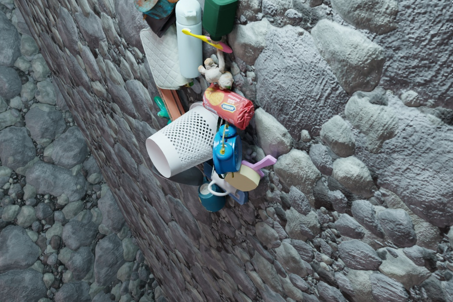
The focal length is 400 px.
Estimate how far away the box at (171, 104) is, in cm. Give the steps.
Edges: (159, 87), (173, 120)
Physical size ~ 11.5 cm
Size in pixels = sqrt((173 - 159)**2 + (120 - 87)**2) = 36 px
Distance = focal length * physical size / size in pixels = 400 * 11.5 / 36 = 127.8 cm
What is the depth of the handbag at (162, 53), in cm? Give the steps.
Edges: (149, 27), (168, 89)
Physical size ~ 19.3 cm
Size in pixels = sqrt((168 - 149)**2 + (89 - 27)**2) = 65 px
Distance = focal length * physical size / size in pixels = 400 * 19.3 / 65 = 118.8 cm
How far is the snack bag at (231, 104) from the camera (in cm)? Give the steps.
Edges: (204, 91), (252, 117)
Physical size ~ 14.3 cm
Size in pixels = sqrt((252 - 204)**2 + (117 - 91)**2) = 55 px
Distance = focal length * physical size / size in pixels = 400 * 14.3 / 55 = 104.0 cm
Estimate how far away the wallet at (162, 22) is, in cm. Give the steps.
Edges: (174, 4), (150, 28)
Physical size ~ 9.3 cm
Size in pixels = sqrt((174 - 150)**2 + (28 - 4)**2) = 34 px
Distance = focal length * physical size / size in pixels = 400 * 9.3 / 34 = 109.4 cm
